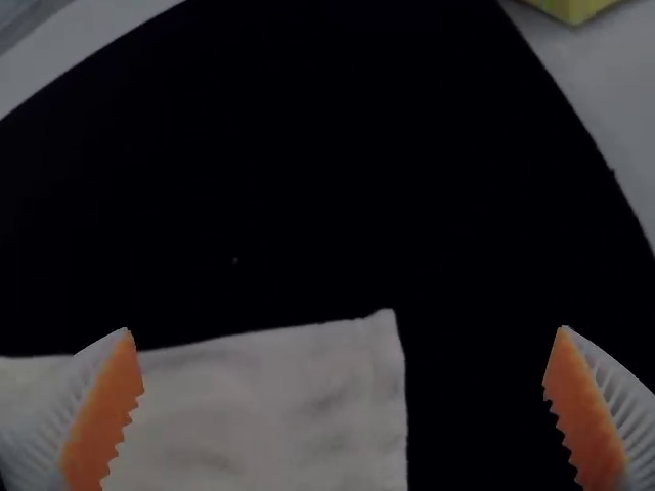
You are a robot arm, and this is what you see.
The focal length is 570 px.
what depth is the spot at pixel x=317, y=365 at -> 12.7in
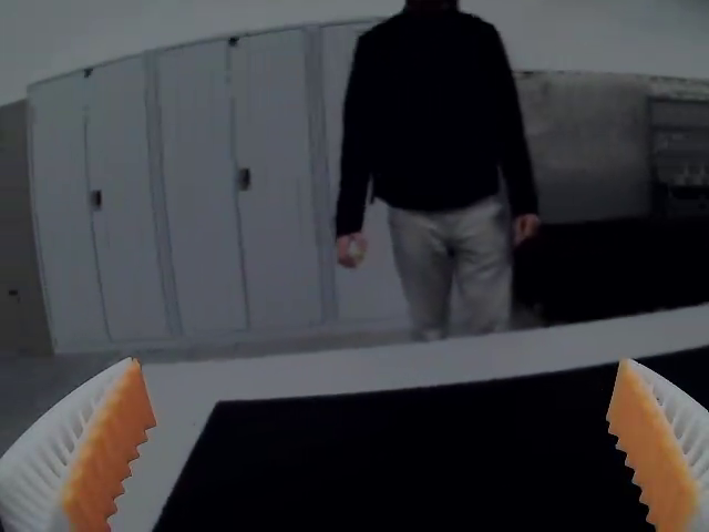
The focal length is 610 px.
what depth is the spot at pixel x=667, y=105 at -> 150.0in
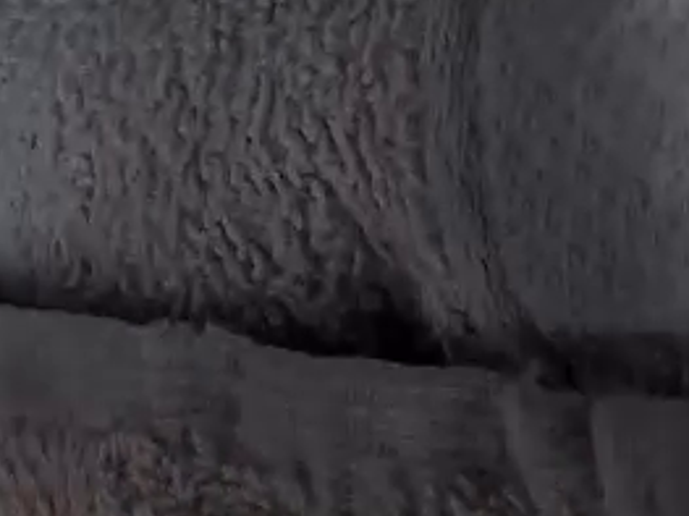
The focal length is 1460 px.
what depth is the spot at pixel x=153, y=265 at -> 5.2in
